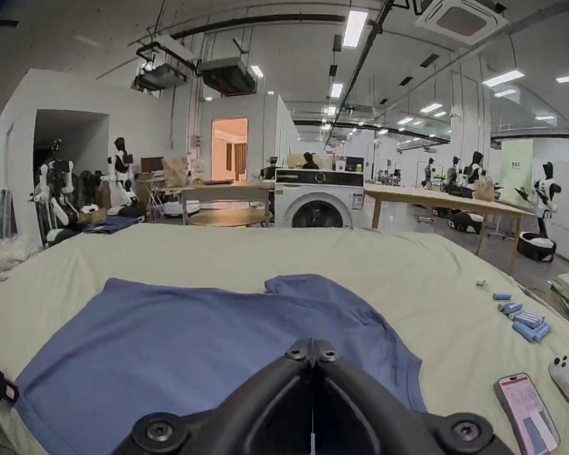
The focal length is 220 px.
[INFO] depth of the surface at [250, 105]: 5.9 metres.
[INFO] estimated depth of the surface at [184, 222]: 1.9 metres.
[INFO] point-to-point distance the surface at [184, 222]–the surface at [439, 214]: 5.1 metres.
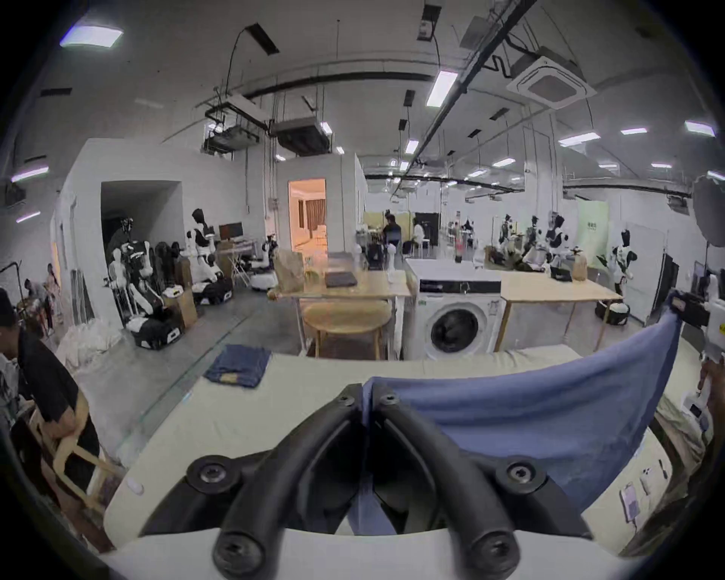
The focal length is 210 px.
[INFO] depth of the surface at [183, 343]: 1.9 metres.
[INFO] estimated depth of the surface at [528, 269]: 4.0 metres.
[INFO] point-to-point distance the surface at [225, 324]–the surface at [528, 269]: 5.9 metres.
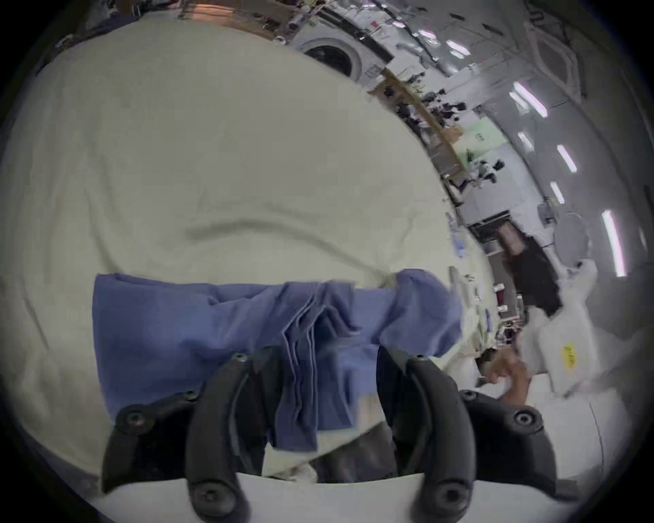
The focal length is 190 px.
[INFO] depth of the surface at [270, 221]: 0.2 metres.
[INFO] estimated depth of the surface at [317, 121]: 0.3 metres.
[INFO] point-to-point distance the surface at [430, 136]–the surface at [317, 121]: 4.6 metres.
